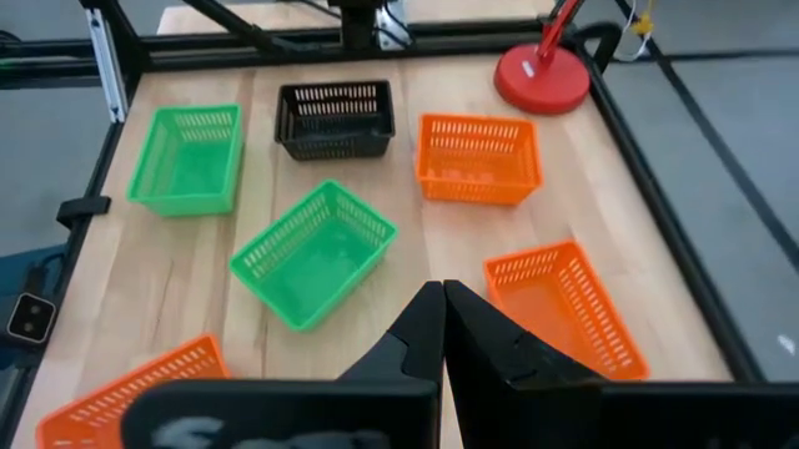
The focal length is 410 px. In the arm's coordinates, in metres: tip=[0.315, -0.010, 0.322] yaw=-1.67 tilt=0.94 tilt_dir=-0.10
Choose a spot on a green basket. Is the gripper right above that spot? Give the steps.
Green basket: at (313, 253)
Where the gripper would land: (415, 435)
Gap right in the image: about -0.118 m
Gap up in the image: about 0.192 m
Image right, in the arm's axes = (cos(yaw), sin(yaw)) = (cos(-1.67), sin(-1.67)) = (-0.099, -0.995)
Image up, in the arm's axes = (-sin(yaw), cos(yaw)) = (0.995, -0.099)
Move = gap right * image right + gap up * image up = -0.118 * (-0.099, -0.995) + 0.192 * (0.995, -0.099) = (0.203, 0.098) m
Goal = tip + move = (0.315, -0.010) + (0.203, 0.098) = (0.518, 0.088) m
Distance to move = sqrt(0.203^2 + 0.098^2) = 0.225 m
Lined up (within 0.02 m)? 0.225 >= 0.02, so no
